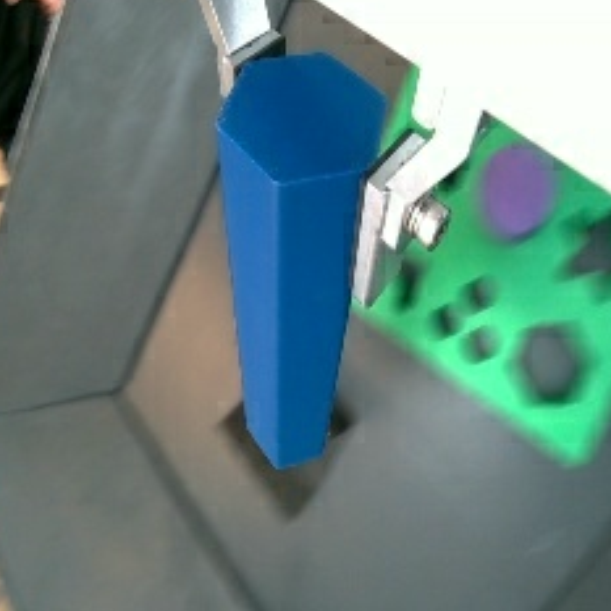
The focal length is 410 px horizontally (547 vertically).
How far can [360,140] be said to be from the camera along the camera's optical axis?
4.60 inches

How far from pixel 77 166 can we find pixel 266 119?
0.467 metres

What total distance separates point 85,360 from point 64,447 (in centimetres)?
9.4

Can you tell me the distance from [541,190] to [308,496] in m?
0.321

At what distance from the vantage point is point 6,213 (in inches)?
19.49

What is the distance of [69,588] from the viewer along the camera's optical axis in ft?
1.600

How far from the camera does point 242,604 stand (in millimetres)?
494

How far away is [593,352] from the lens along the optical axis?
1.031 ft

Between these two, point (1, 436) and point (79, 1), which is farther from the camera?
point (1, 436)

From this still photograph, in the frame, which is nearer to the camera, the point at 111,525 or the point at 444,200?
the point at 444,200

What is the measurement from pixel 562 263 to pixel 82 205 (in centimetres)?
52.4

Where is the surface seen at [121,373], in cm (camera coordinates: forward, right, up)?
(59.1, -26.9, -7.5)

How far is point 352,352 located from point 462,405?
117mm

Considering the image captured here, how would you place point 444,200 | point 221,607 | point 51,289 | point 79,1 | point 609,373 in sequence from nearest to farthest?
point 609,373 < point 444,200 < point 79,1 < point 221,607 < point 51,289

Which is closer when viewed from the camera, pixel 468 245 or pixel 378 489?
pixel 468 245

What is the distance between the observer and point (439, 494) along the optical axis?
41.0 centimetres

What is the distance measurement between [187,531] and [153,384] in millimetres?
158

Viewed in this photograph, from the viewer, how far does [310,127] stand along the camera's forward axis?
0.120 m

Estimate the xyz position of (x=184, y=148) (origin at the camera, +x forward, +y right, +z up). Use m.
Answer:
(0.509, -0.152, 0.149)

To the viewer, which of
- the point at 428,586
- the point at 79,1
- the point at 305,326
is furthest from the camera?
the point at 79,1

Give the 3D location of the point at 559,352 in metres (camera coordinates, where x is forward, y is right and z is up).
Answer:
(0.365, 0.224, -0.031)

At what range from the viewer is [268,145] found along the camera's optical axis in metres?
0.116

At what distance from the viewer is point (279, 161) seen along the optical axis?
0.113 m
